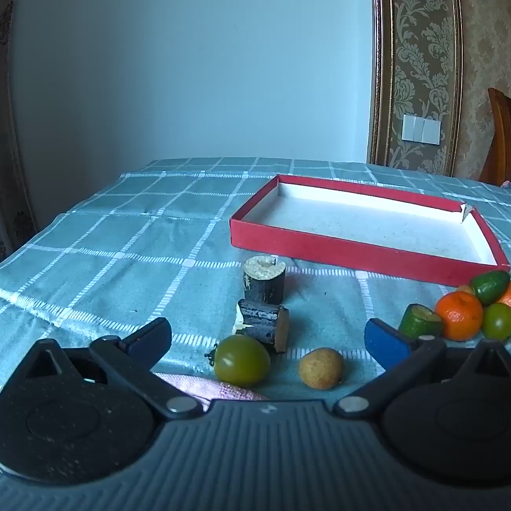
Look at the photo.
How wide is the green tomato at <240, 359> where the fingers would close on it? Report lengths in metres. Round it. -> 0.04 m
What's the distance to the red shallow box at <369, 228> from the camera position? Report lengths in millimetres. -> 375 mm
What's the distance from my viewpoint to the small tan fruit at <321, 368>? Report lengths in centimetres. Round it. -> 17 cm
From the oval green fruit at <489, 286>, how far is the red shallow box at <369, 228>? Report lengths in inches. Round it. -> 8 in
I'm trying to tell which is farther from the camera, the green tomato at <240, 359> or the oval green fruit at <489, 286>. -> The oval green fruit
